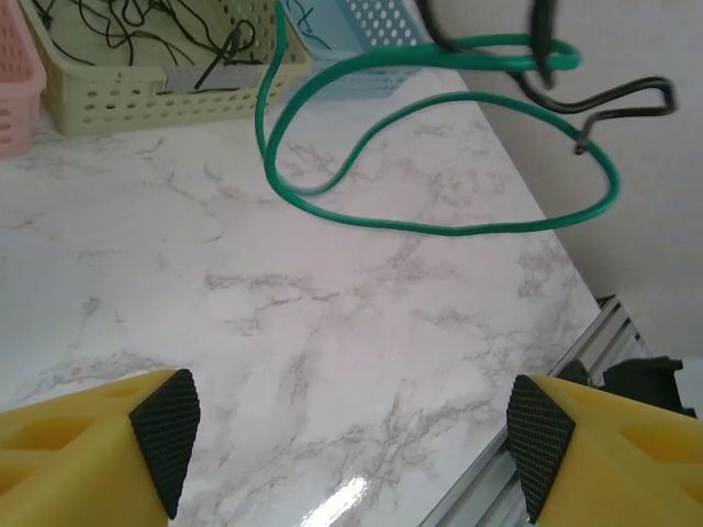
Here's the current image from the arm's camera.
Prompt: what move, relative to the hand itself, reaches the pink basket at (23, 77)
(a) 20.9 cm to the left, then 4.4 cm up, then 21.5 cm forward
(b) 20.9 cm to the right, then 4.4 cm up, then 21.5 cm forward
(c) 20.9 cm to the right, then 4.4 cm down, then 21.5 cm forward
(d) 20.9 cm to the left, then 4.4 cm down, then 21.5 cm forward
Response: a

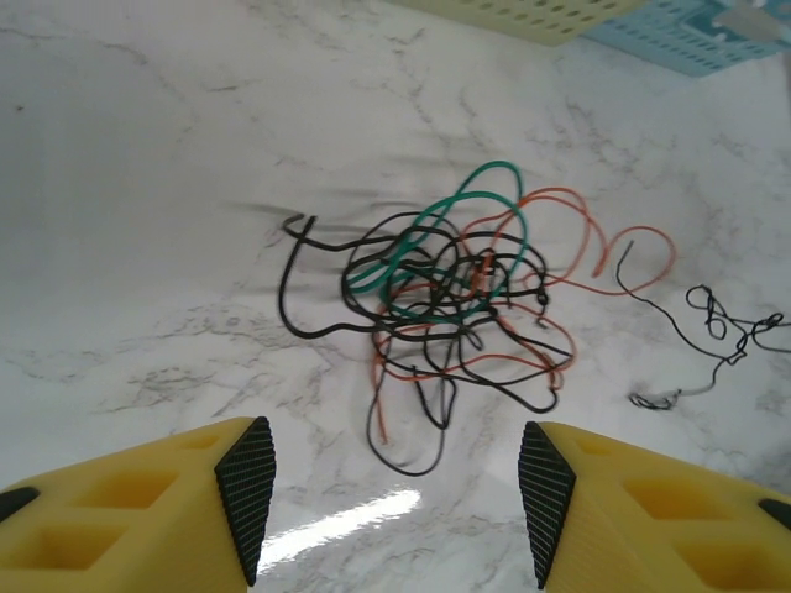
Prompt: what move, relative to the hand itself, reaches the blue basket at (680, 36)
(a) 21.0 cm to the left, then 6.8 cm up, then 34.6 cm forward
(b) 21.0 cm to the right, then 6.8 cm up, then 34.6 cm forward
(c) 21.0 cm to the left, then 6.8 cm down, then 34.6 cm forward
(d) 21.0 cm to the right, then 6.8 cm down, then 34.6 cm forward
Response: b

